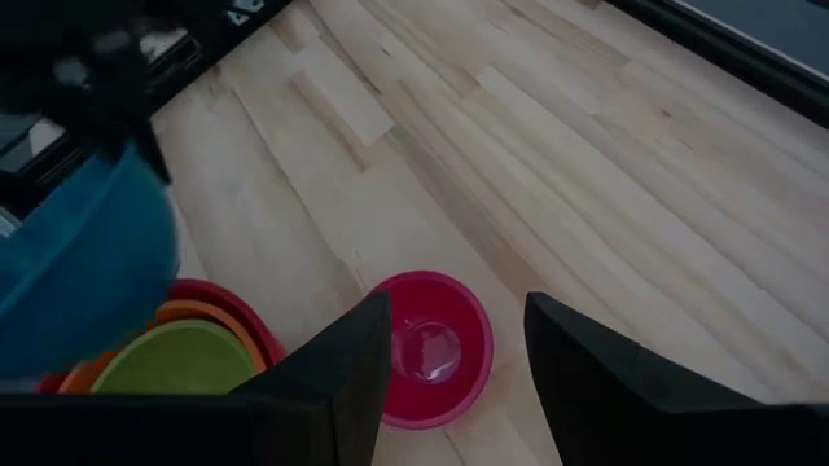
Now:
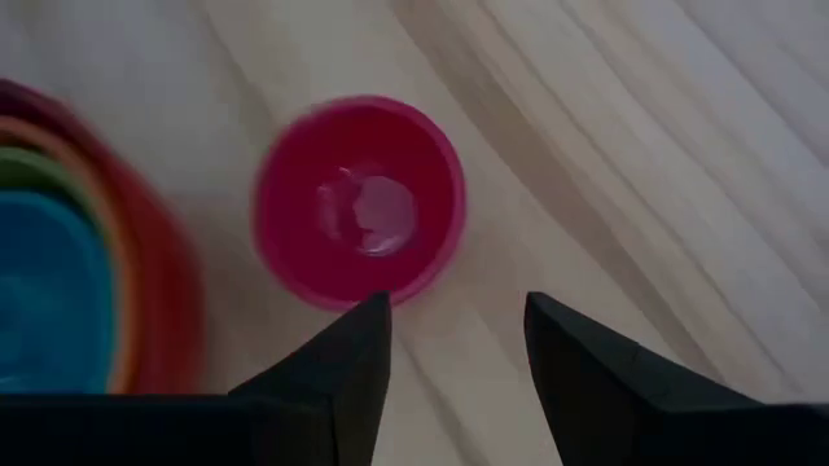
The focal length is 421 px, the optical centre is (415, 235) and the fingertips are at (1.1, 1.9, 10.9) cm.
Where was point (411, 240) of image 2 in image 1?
[457, 370]
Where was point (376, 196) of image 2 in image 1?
[429, 340]
